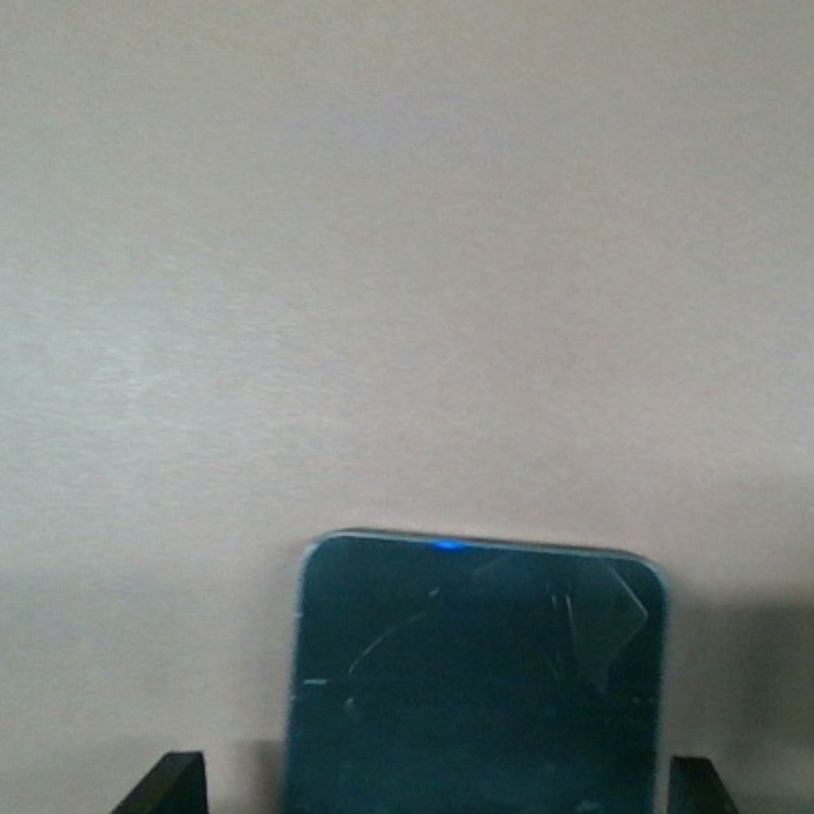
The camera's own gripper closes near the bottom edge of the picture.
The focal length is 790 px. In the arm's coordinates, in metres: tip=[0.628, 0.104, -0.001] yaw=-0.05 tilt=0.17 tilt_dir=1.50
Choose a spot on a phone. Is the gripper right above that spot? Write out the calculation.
Phone: at (467, 741)
Where the gripper would land: (444, 776)
Gap right in the picture ≈ 0.005 m
Gap up in the picture ≈ 0.008 m
Picture right, in the arm's axes = (cos(yaw), sin(yaw)) = (cos(-0.05), sin(-0.05)) = (0.999, -0.050)
Picture up, in the arm's axes = (-sin(yaw), cos(yaw)) = (0.050, 0.999)
Move = gap right × picture right + gap up × picture up = 0.005 × (0.999, -0.050) + 0.008 × (0.050, 0.999) = (0.005, 0.008) m
Goal = tip + move = (0.628, 0.104) + (0.005, 0.008) = (0.633, 0.112) m
Length of the move = √(0.005² + 0.008²) = 0.009 m
Lined up (within 0.02 m)? 0.009 < 0.02, so yes
